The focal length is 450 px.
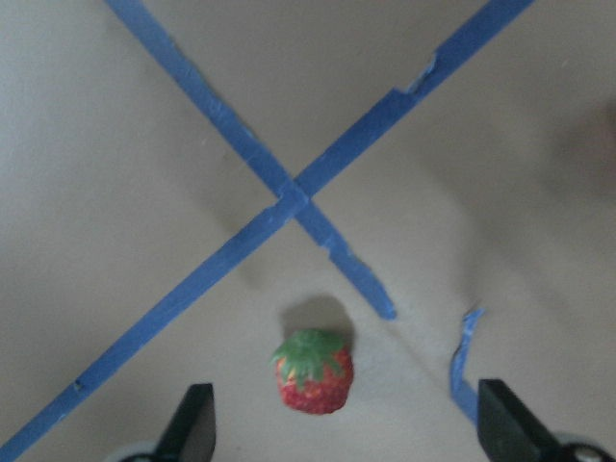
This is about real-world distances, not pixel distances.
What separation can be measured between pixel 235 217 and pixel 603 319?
0.467 ft

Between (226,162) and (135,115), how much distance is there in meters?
0.04

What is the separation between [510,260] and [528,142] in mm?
42

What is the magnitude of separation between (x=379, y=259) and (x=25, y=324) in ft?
0.53

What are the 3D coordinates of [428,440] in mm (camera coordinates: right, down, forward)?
(50, 87, 187)

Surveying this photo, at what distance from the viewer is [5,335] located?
0.20 meters

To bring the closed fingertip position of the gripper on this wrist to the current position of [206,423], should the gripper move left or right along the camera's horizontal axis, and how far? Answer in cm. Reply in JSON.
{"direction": "left", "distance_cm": 4.4}

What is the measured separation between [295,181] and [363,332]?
66 mm

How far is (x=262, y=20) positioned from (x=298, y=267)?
0.09 m

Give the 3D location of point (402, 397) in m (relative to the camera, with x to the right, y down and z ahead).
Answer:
(0.038, 0.068, 0.183)

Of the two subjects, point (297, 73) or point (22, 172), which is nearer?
point (297, 73)

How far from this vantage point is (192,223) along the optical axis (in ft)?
0.58

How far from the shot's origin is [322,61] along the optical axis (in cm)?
15.4

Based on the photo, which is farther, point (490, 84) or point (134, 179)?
point (134, 179)

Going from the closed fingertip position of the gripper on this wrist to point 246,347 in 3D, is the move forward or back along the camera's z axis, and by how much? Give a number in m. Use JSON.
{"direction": "forward", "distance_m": 0.027}

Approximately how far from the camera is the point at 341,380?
0.521 ft

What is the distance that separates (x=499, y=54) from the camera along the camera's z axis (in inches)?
5.75

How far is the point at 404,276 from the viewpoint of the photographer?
0.557ft

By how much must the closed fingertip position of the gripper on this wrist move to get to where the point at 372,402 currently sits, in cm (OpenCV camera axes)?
(1.4, 1.3, 2.6)

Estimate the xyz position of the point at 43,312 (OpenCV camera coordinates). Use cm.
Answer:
(-11.8, 3.5, 19.8)

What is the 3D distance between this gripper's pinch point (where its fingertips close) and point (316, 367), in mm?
15

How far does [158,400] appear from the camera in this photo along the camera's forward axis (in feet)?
0.66

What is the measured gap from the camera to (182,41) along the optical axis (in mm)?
159

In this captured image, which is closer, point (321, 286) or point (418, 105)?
point (418, 105)

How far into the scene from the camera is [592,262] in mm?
159
